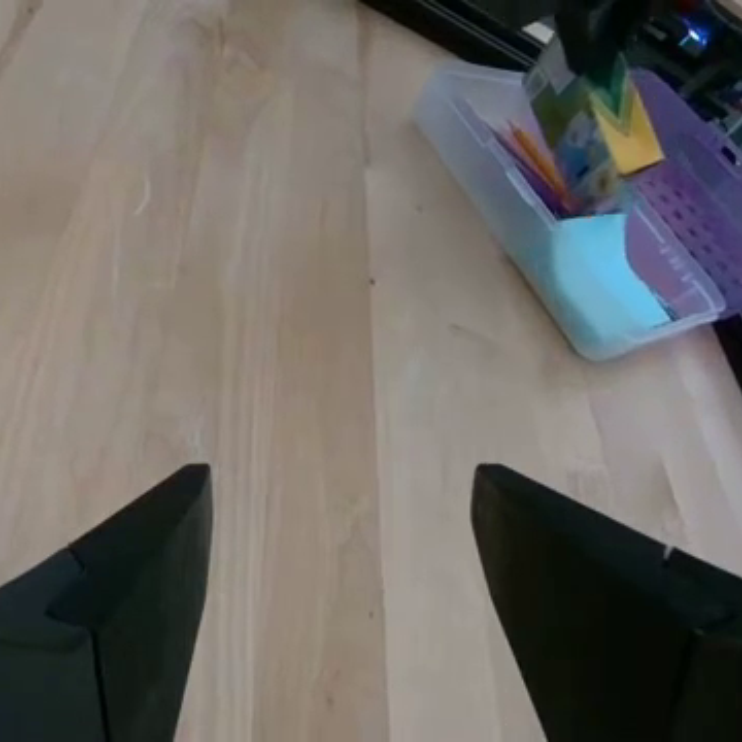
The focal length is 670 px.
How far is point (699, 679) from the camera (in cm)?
5.7
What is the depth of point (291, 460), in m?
0.25
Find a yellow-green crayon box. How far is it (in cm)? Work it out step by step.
Pixel: (592, 116)
Edge pixels: (556, 39), (620, 180)
Apparent size = sqrt((620 - 556)^2 + (180 - 39)^2) = 155 px
Real size ≈ 9.9 cm
Distance = focal length * real size / apparent size = 670 * 9.9 / 155 = 42.8 cm
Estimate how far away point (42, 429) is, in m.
0.21
